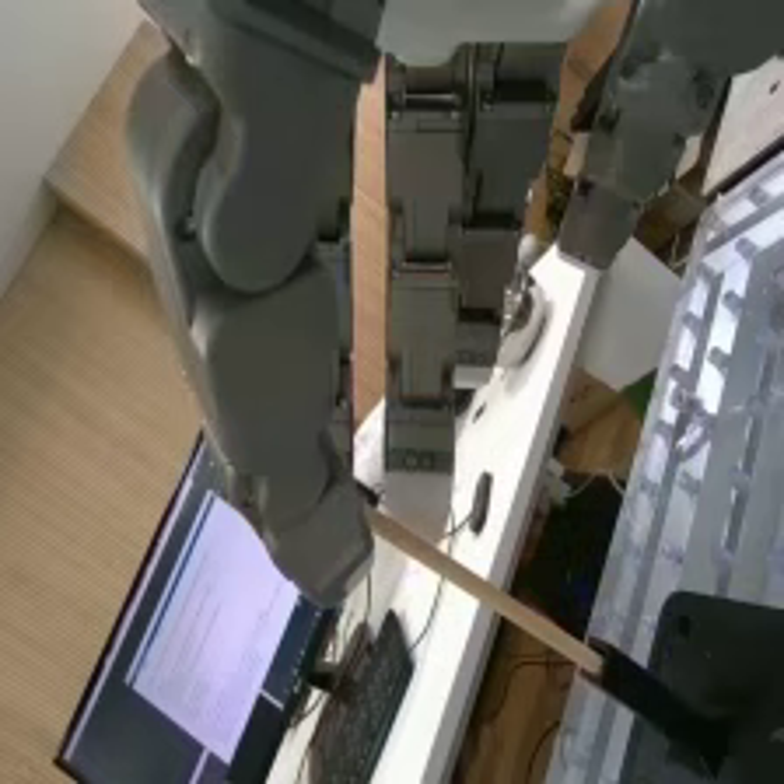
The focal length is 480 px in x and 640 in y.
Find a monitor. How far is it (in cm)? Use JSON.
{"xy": [208, 659], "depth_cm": 80.7}
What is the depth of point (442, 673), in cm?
52.4
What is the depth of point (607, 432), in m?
1.95
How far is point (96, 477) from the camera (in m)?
2.36
